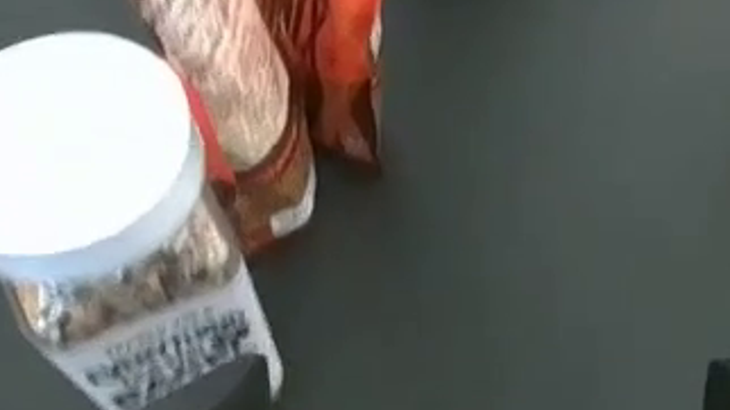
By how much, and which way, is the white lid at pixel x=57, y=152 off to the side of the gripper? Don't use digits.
left seventy-one millimetres

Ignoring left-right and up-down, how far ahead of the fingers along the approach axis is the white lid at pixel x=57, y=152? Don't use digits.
twenty-five millimetres

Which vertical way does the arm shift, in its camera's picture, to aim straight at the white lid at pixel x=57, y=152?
up

